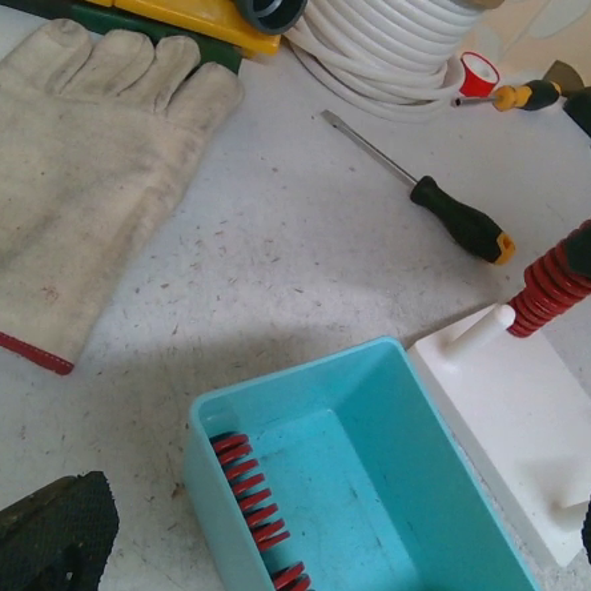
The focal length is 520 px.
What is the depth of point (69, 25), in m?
0.336
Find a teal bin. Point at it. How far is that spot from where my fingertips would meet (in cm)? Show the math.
Where the fingertips would meet: at (355, 508), depth ≈ 9.5 cm
Teal bin: at (357, 494), depth ≈ 28.2 cm
Forward = object depth - fingertip depth = 28.2 - 9.5 = 18.7 cm
Right of the fingertips ≈ 0.2 cm
Down from the fingertips ≈ 5.8 cm
Total distance = √(forward² + right² + down²) = √(18.7² + 0.2² + 5.8²) = 19.6 cm
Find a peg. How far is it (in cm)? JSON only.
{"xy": [477, 334], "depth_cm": 31.5}
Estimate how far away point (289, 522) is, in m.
0.258
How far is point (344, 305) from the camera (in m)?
0.349
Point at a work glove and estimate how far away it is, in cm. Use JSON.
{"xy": [39, 187], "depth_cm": 27.7}
